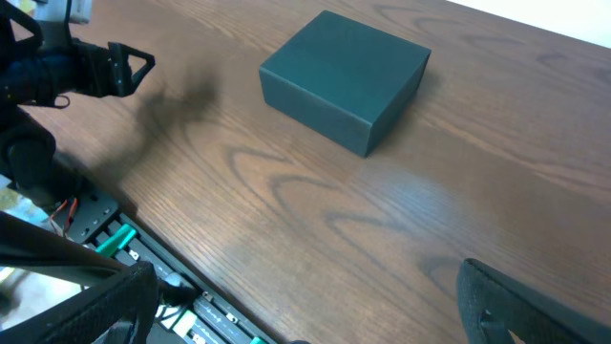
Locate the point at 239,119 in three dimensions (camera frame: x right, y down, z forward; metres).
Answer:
(-0.109, -0.086, 0.530)

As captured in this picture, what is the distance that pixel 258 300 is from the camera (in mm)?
382

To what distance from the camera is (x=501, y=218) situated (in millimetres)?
415

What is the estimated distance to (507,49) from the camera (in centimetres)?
58.2

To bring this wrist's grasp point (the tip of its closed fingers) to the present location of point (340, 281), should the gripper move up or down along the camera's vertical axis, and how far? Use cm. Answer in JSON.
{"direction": "down", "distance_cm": 10.4}

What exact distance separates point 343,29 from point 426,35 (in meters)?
0.214

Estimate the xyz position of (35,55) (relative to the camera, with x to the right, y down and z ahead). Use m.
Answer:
(-0.297, -0.127, 0.341)

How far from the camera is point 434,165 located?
1.518 ft

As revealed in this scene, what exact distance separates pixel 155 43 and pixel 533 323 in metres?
0.752

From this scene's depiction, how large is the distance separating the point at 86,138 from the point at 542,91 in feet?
2.587

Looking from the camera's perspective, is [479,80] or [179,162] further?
[479,80]

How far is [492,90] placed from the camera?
1.744ft

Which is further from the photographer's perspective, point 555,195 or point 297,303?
point 555,195

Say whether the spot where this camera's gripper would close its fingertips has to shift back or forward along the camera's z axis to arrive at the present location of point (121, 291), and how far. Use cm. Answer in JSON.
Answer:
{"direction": "back", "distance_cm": 1.8}

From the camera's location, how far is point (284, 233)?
42.3 centimetres

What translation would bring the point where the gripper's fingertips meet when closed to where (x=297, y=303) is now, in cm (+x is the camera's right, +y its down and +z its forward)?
(-0.6, 12.7, 28.2)

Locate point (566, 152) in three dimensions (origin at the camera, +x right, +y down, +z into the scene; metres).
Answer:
(0.397, -0.027, 0.461)

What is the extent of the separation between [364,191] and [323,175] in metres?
0.065

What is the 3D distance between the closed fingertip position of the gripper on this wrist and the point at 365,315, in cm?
31.2

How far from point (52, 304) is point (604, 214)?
730 millimetres

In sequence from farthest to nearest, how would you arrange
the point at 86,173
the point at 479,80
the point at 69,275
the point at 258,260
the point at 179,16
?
the point at 179,16 > the point at 479,80 > the point at 86,173 > the point at 258,260 > the point at 69,275

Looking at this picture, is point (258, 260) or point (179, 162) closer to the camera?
point (258, 260)

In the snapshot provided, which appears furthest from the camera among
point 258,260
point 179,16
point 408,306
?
point 179,16

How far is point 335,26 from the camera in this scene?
512 mm

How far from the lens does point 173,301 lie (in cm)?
35.4

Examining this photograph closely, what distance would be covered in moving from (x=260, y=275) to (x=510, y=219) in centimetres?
34.1

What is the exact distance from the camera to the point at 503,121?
1.630 feet
